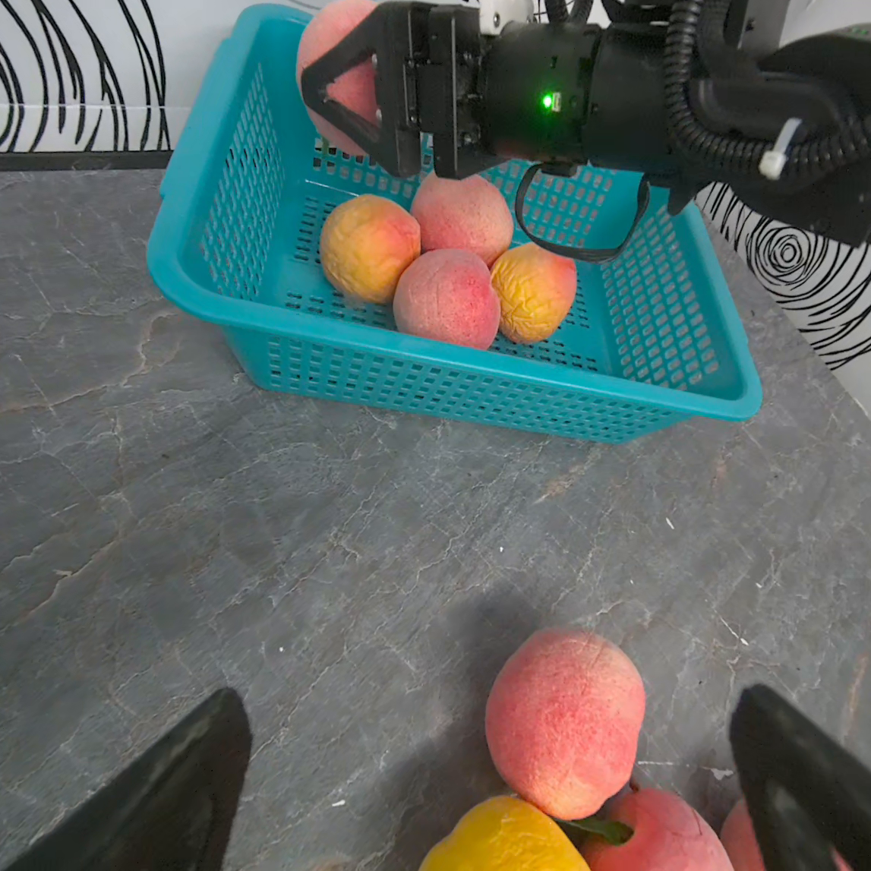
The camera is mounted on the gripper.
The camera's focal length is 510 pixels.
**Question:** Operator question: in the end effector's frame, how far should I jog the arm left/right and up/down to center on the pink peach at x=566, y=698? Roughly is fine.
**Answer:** Right by 35 millimetres, then down by 122 millimetres

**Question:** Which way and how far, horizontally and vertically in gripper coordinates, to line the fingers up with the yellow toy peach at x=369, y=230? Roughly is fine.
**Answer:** Left by 79 millimetres, then up by 41 millimetres

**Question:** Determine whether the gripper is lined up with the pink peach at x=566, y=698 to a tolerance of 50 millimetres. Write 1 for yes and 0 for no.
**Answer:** 0

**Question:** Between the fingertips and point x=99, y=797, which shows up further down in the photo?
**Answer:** Point x=99, y=797

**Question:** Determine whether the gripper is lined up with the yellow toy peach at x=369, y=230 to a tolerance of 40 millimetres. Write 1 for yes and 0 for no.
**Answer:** 0

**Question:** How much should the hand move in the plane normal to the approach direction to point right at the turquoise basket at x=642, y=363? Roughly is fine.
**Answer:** Right by 126 millimetres, then down by 61 millimetres

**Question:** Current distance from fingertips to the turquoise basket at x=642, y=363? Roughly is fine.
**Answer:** Roughly 357 millimetres

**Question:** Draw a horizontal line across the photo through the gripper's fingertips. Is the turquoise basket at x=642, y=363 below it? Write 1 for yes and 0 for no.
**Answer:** 0

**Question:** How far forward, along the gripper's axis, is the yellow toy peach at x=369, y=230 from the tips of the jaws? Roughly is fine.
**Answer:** Roughly 290 millimetres

